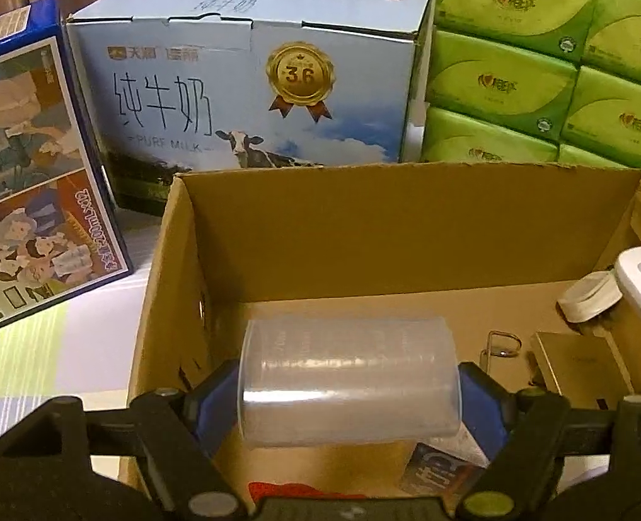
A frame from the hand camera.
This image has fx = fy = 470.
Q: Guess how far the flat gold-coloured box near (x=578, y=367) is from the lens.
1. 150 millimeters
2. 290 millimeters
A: 2.
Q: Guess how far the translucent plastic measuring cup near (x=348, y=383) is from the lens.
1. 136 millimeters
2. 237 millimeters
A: 1.
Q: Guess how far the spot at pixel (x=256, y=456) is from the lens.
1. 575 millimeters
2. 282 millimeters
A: 2.
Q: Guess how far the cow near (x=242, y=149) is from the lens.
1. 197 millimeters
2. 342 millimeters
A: 2.
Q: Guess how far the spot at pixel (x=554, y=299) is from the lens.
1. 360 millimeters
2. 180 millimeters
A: 1.
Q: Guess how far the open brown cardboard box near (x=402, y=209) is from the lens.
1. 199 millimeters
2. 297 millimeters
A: 2.
